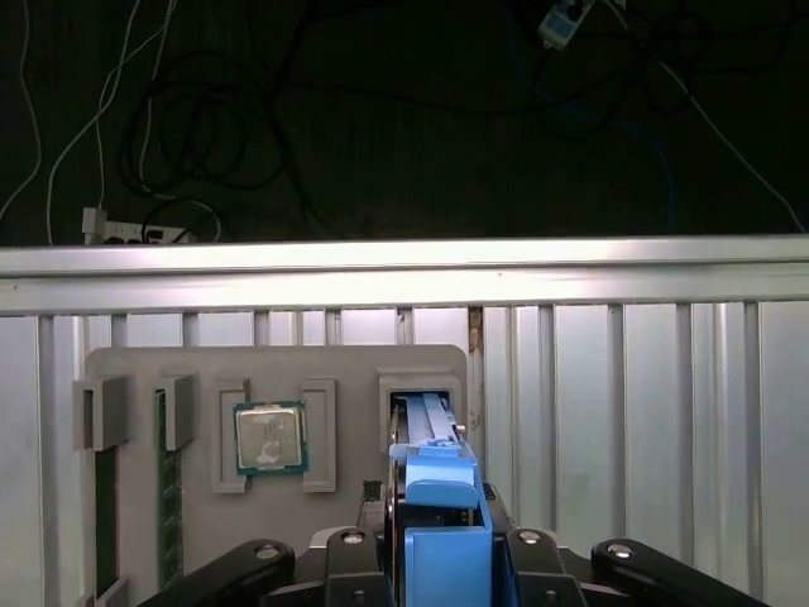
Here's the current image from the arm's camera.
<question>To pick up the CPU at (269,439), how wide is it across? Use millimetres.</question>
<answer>It's about 36 mm across.</answer>
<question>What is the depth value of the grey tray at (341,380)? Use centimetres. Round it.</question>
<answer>Looks like 27 cm.</answer>
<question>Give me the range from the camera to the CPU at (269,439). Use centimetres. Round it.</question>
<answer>Somewhere near 26 cm.</answer>
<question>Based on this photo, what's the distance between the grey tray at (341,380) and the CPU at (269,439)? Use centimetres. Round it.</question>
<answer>About 5 cm apart.</answer>
